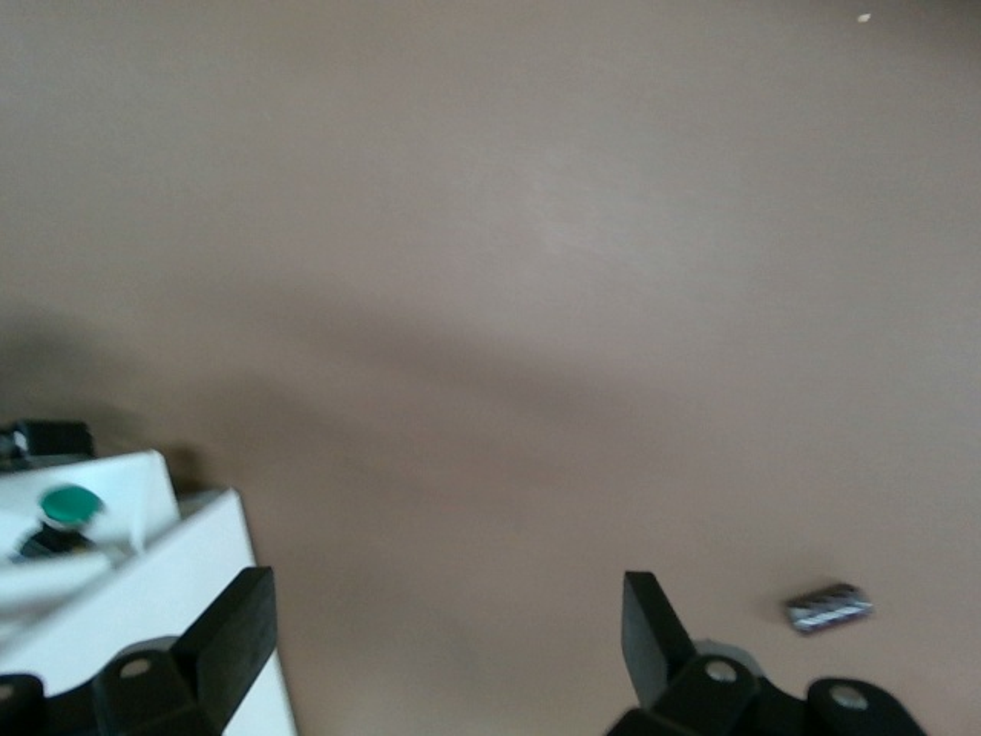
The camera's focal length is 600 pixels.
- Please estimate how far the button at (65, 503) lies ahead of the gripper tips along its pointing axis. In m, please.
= 0.255
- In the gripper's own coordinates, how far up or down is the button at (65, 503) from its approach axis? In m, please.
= down by 0.066
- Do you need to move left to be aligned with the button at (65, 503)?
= Yep.
